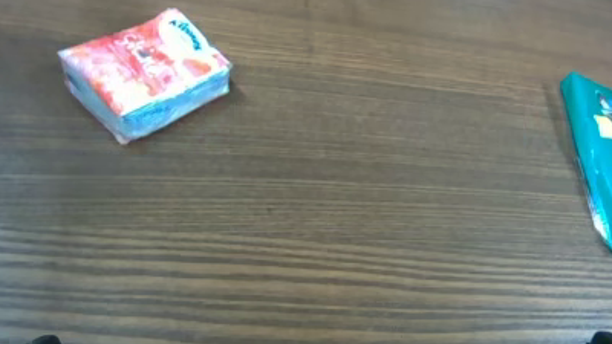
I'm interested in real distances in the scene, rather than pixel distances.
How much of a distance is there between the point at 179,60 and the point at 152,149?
0.049m

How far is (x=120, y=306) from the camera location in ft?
0.726

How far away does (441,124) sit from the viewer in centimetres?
32.4

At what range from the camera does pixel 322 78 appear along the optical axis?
1.060ft

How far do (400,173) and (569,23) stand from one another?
0.254 m

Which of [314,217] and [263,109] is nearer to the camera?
[314,217]

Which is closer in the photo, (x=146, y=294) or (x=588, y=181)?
(x=146, y=294)

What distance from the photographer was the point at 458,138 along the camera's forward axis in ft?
1.055

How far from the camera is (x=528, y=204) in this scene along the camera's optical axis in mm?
304

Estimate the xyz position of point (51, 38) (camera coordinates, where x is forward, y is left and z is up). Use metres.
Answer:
(0.292, 0.146, 0.076)

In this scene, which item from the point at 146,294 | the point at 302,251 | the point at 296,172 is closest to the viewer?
the point at 146,294

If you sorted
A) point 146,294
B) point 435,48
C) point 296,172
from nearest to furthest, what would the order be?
point 146,294
point 296,172
point 435,48

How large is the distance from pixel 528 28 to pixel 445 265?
0.805 ft

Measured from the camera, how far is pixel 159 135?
0.895 ft

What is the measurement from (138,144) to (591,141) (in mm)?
290

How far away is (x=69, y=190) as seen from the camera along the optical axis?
0.805 ft

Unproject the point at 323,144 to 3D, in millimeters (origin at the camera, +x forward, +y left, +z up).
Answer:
(294, -11, 16)

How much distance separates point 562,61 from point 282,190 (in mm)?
270

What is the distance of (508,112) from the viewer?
0.346 metres

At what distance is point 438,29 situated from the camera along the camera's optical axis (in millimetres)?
378

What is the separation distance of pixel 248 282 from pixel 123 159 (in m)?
0.092

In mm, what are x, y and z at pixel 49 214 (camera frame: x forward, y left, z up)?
(237, 120, -20)

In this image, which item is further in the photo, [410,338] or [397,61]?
[397,61]
